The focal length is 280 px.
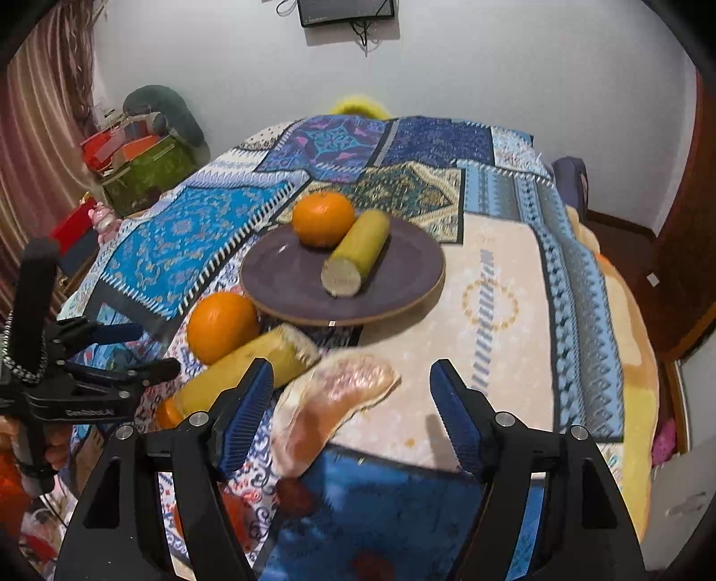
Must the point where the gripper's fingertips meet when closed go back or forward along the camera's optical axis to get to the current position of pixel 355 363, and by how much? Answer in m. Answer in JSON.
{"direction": "forward", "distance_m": 0.052}

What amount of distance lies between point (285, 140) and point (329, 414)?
495mm

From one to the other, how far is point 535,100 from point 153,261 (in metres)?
1.472

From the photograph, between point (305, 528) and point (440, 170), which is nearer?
point (305, 528)

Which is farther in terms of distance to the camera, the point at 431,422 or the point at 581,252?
the point at 581,252

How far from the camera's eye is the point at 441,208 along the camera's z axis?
327 mm

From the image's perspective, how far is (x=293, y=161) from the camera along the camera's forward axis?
0.420 meters

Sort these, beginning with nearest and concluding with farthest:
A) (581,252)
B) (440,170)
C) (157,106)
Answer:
(581,252) → (440,170) → (157,106)

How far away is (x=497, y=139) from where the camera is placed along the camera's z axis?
1.311ft

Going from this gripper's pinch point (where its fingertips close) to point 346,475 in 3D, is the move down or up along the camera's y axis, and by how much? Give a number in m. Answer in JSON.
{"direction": "down", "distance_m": 0.075}

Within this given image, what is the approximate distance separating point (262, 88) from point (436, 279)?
136.5cm

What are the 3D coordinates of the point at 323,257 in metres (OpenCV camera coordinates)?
(-0.027, -0.040, 0.277)

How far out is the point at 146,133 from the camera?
97.4cm

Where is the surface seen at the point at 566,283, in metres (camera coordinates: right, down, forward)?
(0.217, -0.013, 0.216)

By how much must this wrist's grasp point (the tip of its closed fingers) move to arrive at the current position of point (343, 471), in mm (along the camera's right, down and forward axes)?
(-6, 73, 20)

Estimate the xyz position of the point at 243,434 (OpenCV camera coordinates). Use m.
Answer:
(-0.033, 0.042, 0.073)

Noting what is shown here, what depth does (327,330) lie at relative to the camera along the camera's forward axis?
0.221 meters

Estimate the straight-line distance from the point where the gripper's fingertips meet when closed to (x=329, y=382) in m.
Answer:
0.052

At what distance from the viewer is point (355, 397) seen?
173 millimetres

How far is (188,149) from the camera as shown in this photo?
123.1cm

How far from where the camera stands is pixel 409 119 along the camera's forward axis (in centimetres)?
50.6

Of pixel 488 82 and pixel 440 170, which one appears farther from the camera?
pixel 488 82

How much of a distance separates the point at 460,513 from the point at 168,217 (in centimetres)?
47.7

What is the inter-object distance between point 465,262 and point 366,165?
0.271m

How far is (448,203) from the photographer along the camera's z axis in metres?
0.332

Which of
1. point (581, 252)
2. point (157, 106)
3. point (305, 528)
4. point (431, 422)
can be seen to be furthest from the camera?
point (157, 106)

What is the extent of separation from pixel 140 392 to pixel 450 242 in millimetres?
309
